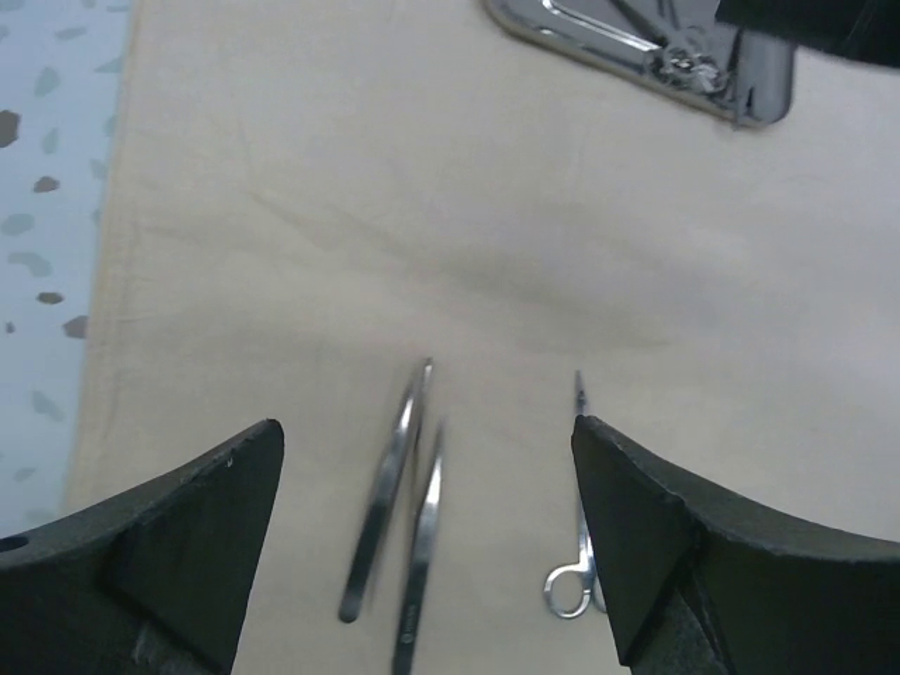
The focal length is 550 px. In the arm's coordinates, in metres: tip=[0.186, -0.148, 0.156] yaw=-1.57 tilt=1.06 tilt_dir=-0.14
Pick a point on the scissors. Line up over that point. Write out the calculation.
Scissors: at (580, 573)
Going straight down, the gripper lands at: (371, 444)
Gap right in the picture ≈ 0.117 m
Gap up in the picture ≈ -0.070 m
Picture right, in the arm's axes = (cos(yaw), sin(yaw)) = (cos(-1.57), sin(-1.57)) = (0.001, -1.000)
Picture up, in the arm's axes = (-sin(yaw), cos(yaw)) = (1.000, 0.001)
Move = gap right × picture right + gap up × picture up = 0.117 × (0.001, -1.000) + (-0.070) × (1.000, 0.001) = (-0.070, -0.117) m
Target = tip + move = (0.186, -0.148) + (-0.070, -0.117) = (0.116, -0.265) m
Distance to move = √((-0.070)² + (-0.117)²) = 0.136 m
Lined up already (within 0.02 m)? 0.136 ≥ 0.02, so no
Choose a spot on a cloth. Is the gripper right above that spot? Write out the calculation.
Cloth: at (360, 189)
Going straight down, the gripper lands at: (371, 444)
Gap right in the picture ≈ -0.012 m
Gap up in the picture ≈ 0.140 m
Picture right, in the arm's axes = (cos(yaw), sin(yaw)) = (cos(-1.57), sin(-1.57)) = (0.001, -1.000)
Picture up, in the arm's axes = (-sin(yaw), cos(yaw)) = (1.000, 0.001)
Move = gap right × picture right + gap up × picture up = -0.012 × (0.001, -1.000) + 0.140 × (1.000, 0.001) = (0.140, 0.012) m
Target = tip + move = (0.186, -0.148) + (0.140, 0.012) = (0.326, -0.136) m
Distance to move = √(0.140² + 0.012²) = 0.141 m
Lined up (within 0.02 m)? 0.141 ≥ 0.02, so no
